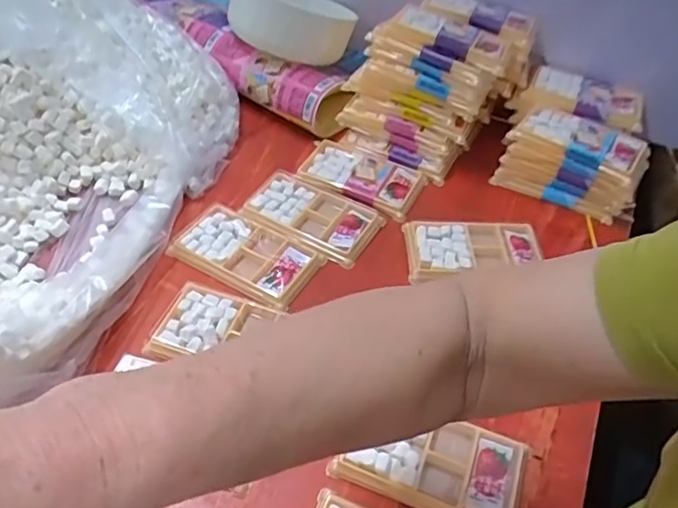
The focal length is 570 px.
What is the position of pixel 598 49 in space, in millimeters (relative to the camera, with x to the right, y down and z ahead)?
(334, -263, 730)

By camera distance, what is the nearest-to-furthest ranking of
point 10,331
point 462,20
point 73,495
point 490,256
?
point 73,495 < point 10,331 < point 490,256 < point 462,20

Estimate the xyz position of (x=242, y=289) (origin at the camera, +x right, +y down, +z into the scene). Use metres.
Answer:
(-0.091, 0.033, 0.535)

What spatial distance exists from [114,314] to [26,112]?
25.9 centimetres

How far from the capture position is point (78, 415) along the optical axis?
18.7 cm

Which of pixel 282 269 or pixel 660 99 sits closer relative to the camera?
pixel 282 269

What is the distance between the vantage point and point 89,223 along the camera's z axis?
57.6 centimetres

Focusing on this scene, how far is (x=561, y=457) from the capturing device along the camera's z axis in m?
0.437

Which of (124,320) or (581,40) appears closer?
(124,320)

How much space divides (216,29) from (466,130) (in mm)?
357

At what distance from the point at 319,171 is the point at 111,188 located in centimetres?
22.6

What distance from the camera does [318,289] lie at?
0.558 meters

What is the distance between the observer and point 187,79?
2.223 ft

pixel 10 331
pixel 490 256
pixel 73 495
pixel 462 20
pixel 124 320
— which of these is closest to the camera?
pixel 73 495

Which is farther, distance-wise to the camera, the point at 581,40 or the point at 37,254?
the point at 581,40

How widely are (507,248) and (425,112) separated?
18.6 centimetres

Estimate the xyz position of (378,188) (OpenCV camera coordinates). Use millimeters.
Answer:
(44, -73, 633)

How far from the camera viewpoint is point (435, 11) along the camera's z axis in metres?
0.677

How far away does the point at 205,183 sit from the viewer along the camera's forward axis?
0.611 m

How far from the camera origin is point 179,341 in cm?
47.9

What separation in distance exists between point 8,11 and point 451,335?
2.021ft

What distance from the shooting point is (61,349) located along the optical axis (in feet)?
1.456

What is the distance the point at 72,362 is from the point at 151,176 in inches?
9.40
